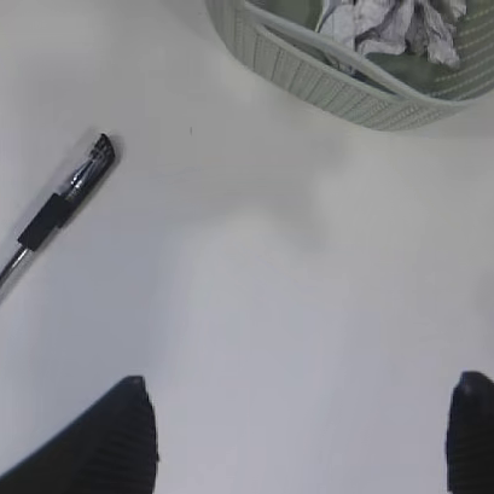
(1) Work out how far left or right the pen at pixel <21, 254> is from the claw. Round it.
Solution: 13 centimeters left
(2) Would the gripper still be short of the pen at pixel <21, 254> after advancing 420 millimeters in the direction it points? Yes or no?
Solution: no
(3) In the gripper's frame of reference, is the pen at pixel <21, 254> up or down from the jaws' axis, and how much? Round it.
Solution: 4 centimeters down
